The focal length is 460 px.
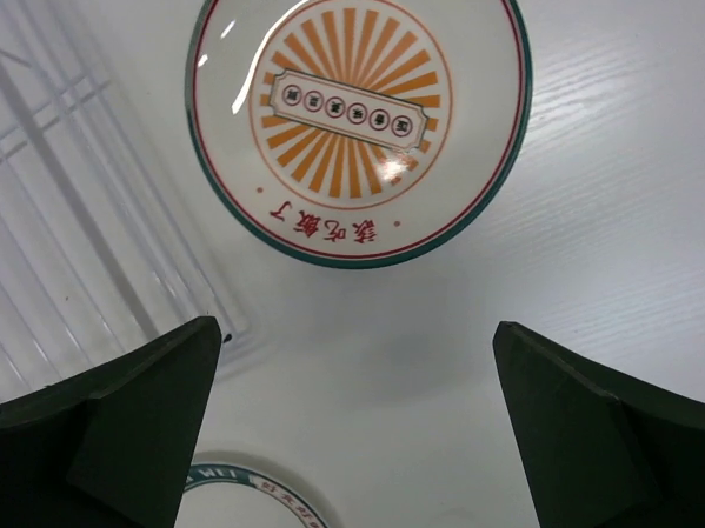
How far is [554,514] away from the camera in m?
0.103

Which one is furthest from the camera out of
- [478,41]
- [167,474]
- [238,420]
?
[238,420]

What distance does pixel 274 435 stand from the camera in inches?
13.16

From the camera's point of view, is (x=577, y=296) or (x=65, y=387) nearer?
(x=65, y=387)

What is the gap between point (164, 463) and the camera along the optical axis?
10.8 cm

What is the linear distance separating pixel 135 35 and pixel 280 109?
0.350 feet

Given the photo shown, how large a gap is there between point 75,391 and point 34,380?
35.2cm

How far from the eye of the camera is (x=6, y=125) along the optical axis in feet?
1.071

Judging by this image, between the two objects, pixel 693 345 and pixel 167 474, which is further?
pixel 693 345

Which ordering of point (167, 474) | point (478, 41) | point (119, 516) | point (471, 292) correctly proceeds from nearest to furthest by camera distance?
point (119, 516)
point (167, 474)
point (478, 41)
point (471, 292)

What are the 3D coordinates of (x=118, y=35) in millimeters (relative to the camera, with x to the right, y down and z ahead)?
(-150, -147, 297)

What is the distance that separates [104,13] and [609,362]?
0.387 metres

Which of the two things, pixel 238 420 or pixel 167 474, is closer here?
pixel 167 474

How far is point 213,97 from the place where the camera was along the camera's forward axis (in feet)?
0.962

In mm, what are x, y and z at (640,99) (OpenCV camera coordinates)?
(158, -91, 248)

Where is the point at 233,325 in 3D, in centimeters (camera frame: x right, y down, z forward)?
(-8.2, 4.2, 32.3)

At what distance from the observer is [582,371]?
9.7 centimetres

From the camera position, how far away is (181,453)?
11.9cm

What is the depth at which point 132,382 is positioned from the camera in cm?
9.3

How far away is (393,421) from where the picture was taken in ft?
1.030

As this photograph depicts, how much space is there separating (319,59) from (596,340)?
0.239m

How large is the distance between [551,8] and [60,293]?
377mm

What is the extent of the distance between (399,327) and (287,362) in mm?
82
